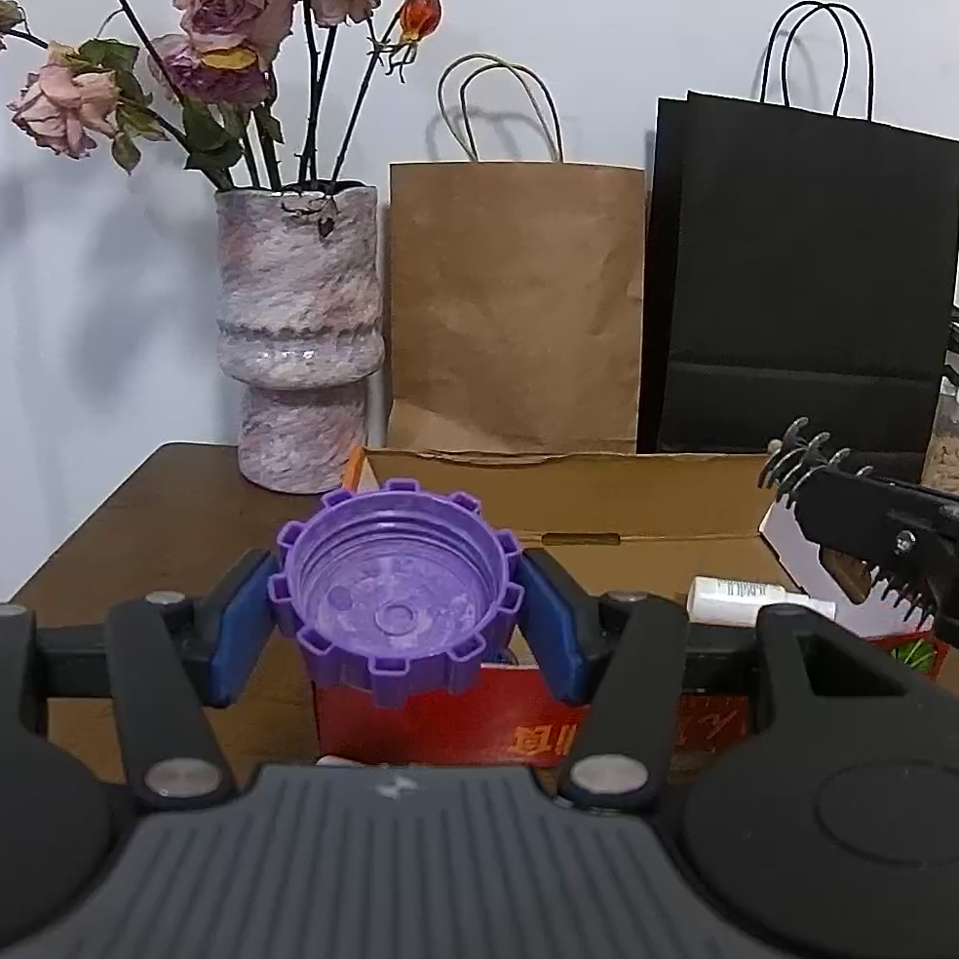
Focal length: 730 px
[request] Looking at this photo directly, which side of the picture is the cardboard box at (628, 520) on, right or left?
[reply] right
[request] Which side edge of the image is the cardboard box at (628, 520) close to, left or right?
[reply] right
